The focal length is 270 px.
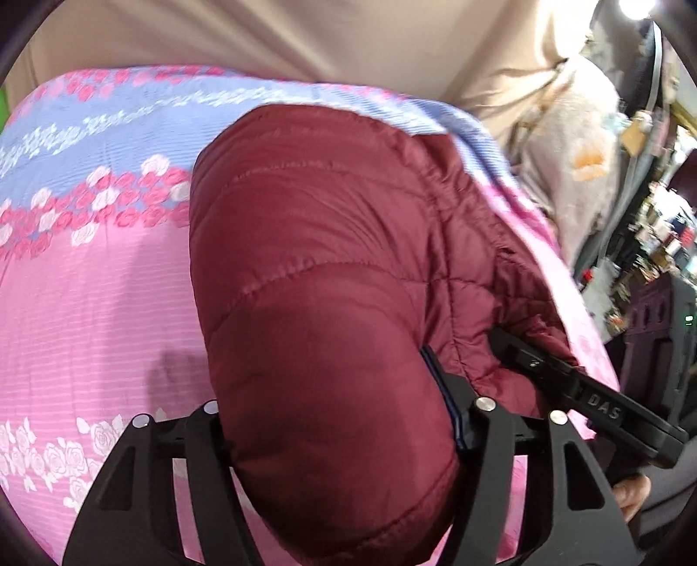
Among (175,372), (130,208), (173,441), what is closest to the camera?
(173,441)

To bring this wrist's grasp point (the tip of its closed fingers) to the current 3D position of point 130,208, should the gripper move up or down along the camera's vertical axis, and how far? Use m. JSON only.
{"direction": "up", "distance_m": 0.114}

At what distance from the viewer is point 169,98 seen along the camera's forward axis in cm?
29.1

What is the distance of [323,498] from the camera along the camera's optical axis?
0.156 ft

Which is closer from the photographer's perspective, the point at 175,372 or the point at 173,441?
the point at 173,441

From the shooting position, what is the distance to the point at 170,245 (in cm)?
20.6

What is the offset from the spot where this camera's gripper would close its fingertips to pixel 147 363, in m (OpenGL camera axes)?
(-0.141, -0.022, -0.015)

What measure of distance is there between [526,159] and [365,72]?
0.443 m

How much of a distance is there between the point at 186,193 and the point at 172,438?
0.264m

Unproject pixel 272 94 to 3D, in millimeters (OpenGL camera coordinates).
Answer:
(-123, 315, -355)

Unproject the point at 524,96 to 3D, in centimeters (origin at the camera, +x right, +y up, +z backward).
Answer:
(46.0, 48.5, -45.2)

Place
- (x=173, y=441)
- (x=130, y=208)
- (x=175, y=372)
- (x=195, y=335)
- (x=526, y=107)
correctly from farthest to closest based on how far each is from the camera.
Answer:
(x=526, y=107) > (x=130, y=208) > (x=195, y=335) > (x=175, y=372) > (x=173, y=441)

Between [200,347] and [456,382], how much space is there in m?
0.167

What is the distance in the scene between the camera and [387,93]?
1.650 ft

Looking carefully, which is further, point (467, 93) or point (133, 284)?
point (467, 93)

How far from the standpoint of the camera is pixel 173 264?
0.197 m

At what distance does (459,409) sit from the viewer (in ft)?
0.236

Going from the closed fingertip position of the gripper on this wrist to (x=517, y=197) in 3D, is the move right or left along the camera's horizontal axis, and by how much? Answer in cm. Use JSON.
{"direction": "right", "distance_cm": 37.5}

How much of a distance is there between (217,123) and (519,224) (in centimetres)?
58.9

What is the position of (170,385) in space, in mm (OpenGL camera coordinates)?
(-120, -70, -144)

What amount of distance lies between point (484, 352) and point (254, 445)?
5.57 inches

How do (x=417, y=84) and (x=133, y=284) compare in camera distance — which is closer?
(x=133, y=284)

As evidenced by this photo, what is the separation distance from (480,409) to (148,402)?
0.189 metres

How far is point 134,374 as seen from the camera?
0.137 metres

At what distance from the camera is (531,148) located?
499 mm

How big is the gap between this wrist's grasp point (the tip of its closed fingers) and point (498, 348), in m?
0.097

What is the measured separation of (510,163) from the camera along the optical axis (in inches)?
22.52
